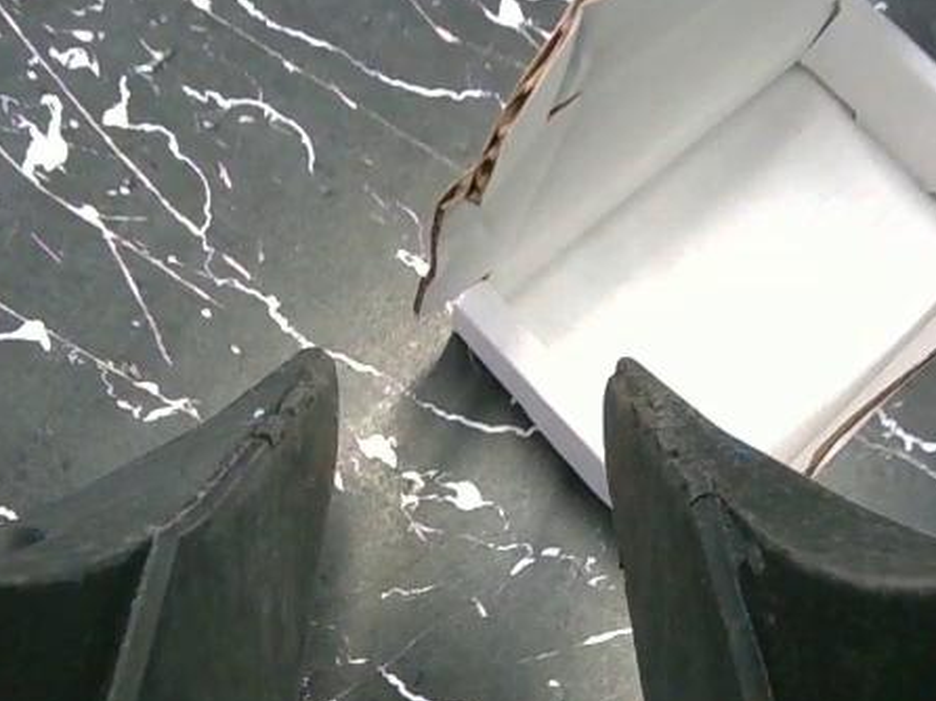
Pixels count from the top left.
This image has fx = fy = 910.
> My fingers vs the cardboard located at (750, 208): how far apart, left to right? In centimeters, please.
7.1 centimeters to the right.
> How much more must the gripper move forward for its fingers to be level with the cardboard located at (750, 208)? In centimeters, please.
7.9 centimeters.
